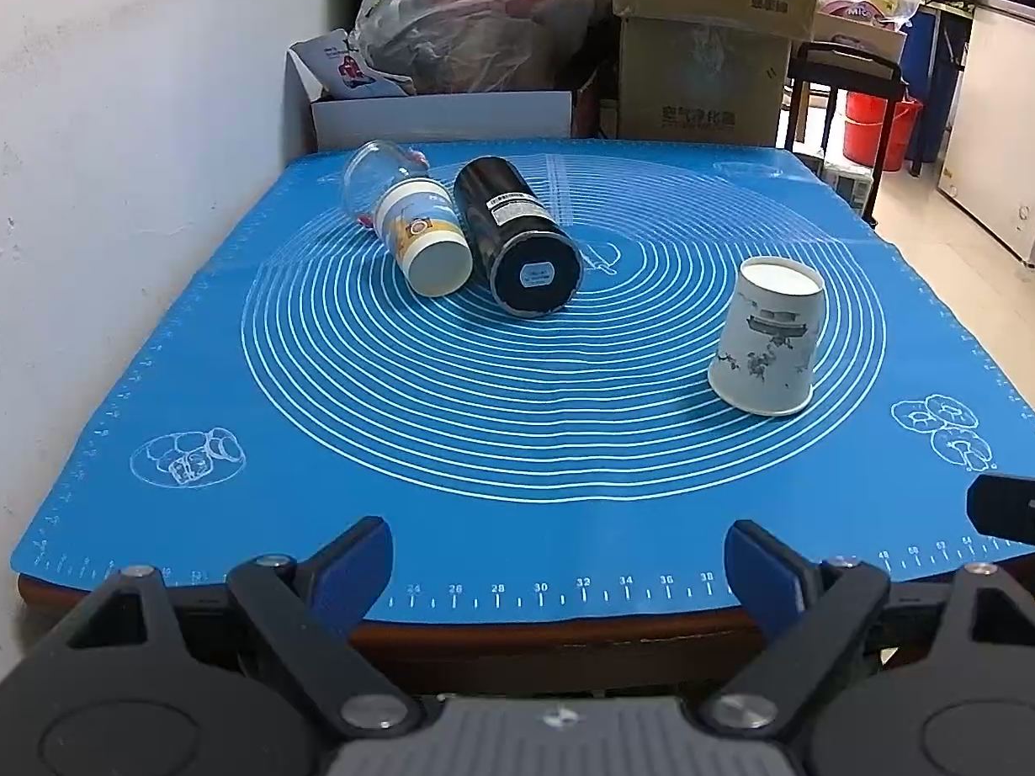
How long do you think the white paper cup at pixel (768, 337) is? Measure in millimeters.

98 millimeters, roughly.

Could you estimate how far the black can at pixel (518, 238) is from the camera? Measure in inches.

Estimated at 16.6 inches.

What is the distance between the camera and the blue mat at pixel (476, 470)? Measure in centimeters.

That's 33.9 centimeters.

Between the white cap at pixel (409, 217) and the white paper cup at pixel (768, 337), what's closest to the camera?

The white paper cup is nearer.

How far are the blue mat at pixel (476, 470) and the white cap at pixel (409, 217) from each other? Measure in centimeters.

roughly 22.9 centimeters

